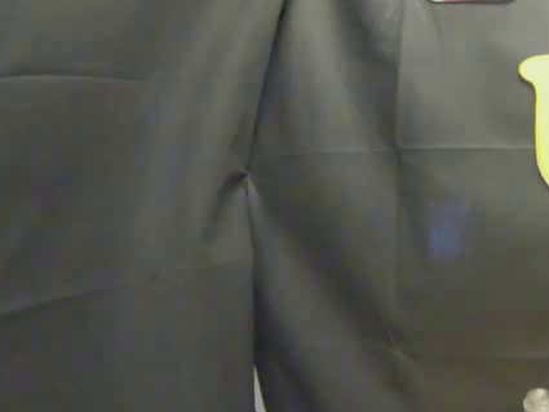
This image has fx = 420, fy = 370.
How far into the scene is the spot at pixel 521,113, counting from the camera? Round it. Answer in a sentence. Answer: From the lens, the spot at pixel 521,113 is about 59 centimetres away.
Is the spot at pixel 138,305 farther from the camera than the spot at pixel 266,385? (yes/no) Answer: No.
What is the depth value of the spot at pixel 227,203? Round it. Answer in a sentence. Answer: Seen from the camera, the spot at pixel 227,203 lies at a depth of 84 centimetres.
